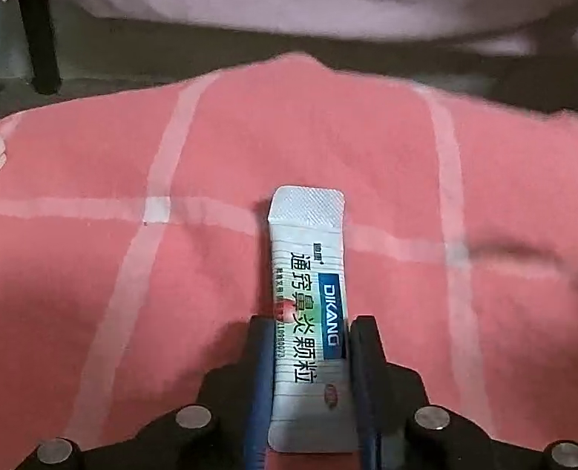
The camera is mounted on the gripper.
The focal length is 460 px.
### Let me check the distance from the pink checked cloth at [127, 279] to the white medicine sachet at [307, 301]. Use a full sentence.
The segment joining the pink checked cloth at [127, 279] and the white medicine sachet at [307, 301] has a length of 5 centimetres.

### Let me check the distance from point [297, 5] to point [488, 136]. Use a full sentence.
The segment joining point [297, 5] and point [488, 136] has a length of 72 centimetres.

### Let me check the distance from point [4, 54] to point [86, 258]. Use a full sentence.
The segment joining point [4, 54] and point [86, 258] has a length of 117 centimetres.

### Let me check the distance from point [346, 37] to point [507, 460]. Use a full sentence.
The segment joining point [346, 37] and point [507, 460] has a length of 88 centimetres.

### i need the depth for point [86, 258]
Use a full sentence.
From where the picture was taken, point [86, 258] is about 14 centimetres away.

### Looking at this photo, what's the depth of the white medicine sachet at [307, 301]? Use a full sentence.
The white medicine sachet at [307, 301] has a depth from the camera of 13 centimetres.

